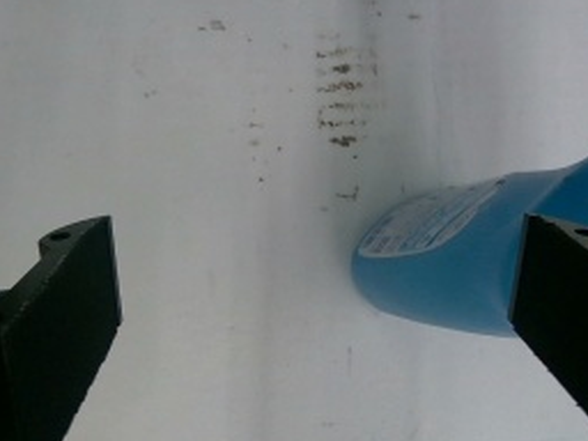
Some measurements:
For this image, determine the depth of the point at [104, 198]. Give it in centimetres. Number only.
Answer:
27.7
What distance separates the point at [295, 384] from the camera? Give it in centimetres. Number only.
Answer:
29.4
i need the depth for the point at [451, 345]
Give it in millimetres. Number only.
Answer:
318
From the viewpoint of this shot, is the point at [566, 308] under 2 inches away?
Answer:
No.
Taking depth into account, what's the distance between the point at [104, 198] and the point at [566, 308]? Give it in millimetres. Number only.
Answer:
245
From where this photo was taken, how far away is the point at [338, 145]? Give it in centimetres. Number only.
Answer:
30.9
